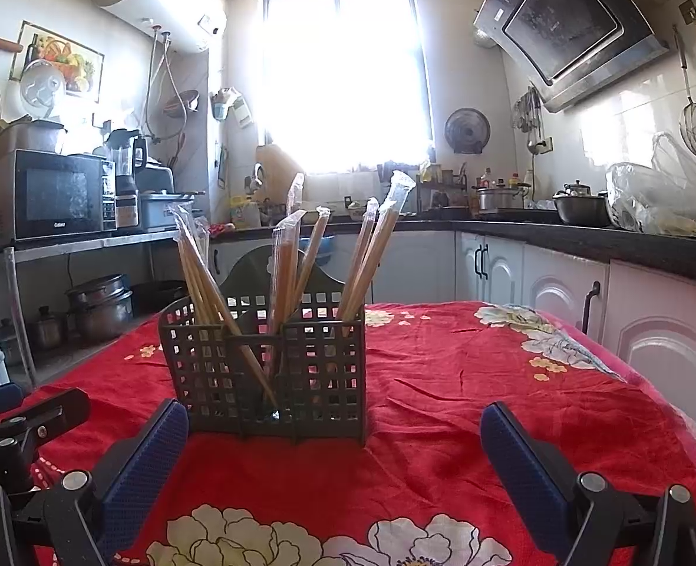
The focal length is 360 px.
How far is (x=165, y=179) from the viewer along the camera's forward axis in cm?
166.2

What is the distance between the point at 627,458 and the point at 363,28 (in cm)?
277.5

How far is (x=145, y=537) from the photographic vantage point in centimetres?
15.8

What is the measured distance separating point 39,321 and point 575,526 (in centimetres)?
139.4

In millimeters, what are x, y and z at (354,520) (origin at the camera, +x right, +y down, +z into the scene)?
(5, 147, 191)

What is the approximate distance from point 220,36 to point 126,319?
182.1 cm

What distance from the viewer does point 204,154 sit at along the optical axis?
1950mm

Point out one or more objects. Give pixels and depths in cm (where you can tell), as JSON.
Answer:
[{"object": "holder", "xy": [273, 365], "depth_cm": 28.2}, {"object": "black counter", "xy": [691, 265]}]

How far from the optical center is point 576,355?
0.39 m

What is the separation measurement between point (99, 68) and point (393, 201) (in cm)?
187.8

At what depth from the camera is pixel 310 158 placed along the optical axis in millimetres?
2263

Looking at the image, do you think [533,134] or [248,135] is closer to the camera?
[533,134]

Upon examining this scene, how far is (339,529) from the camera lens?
183 millimetres

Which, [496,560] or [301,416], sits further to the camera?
[301,416]

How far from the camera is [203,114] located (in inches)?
75.17

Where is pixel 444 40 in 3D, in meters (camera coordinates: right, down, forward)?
(0.671, -1.663, 2.013)

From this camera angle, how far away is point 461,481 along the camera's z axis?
0.701 feet

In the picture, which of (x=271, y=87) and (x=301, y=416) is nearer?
(x=301, y=416)
